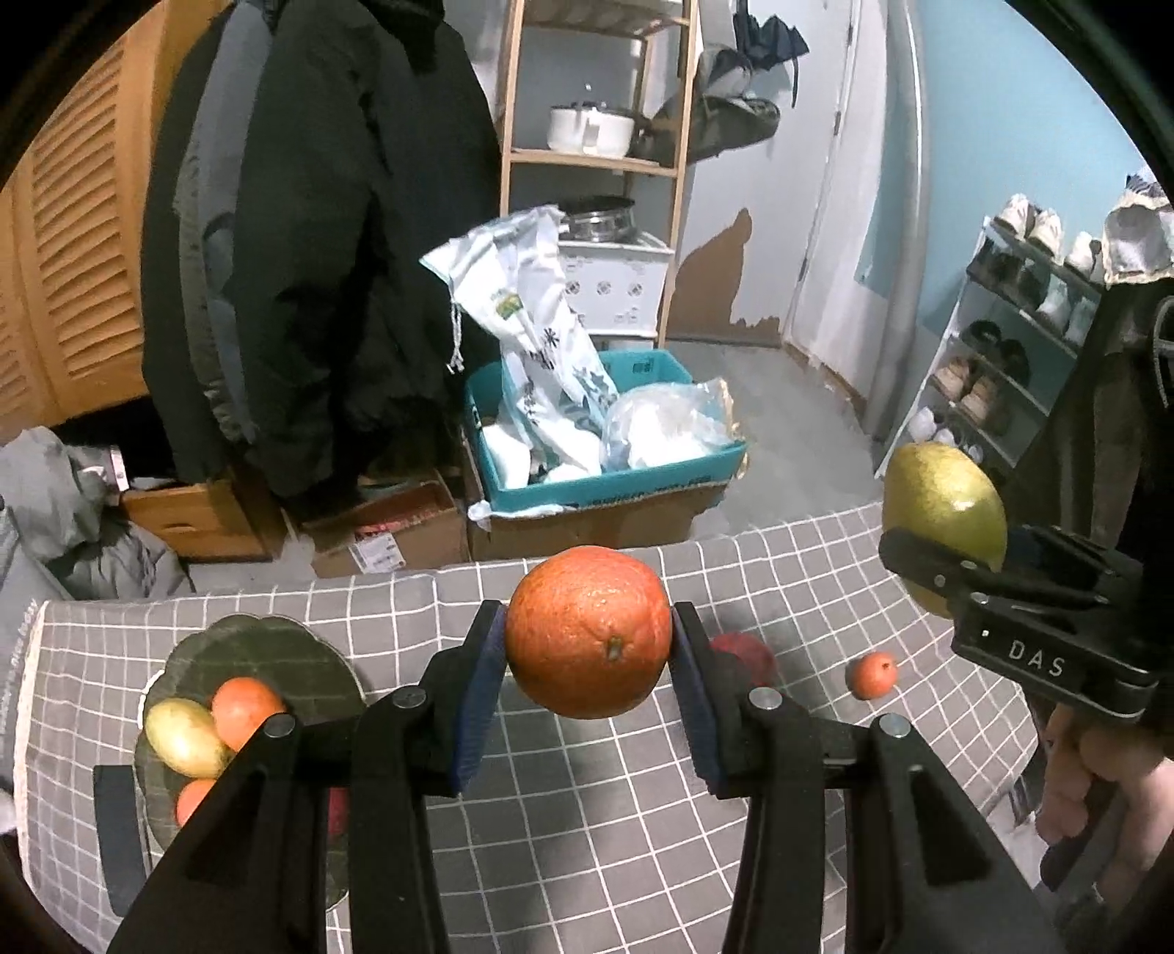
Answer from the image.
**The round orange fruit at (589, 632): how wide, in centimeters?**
I'd estimate 4.0 centimeters.

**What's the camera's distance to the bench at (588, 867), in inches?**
Maybe 8.9 inches.

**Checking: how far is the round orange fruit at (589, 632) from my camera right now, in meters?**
It's roughly 0.096 meters from the lens.

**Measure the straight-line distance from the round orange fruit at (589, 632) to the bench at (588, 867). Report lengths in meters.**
Somewhere around 0.256 meters.

